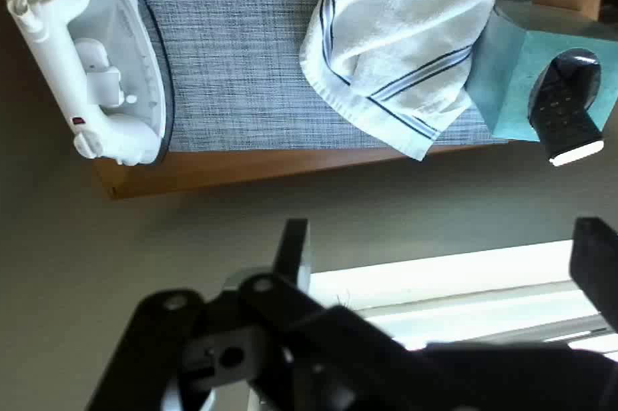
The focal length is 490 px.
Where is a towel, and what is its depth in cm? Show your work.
Location: (405, 3)
Edges: (309, 20), (470, 56)
Apparent size = sqrt((470 - 309)^2 + (56 - 20)^2) = 165 px
Real size: about 18.3 cm
Depth = focal length * real size / apparent size = 490 * 18.3 / 165 = 54.3 cm
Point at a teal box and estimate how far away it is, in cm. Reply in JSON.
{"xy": [532, 32], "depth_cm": 44.0}
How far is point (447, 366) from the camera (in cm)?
8.6
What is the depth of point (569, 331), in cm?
63.7
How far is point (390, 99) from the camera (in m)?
0.576
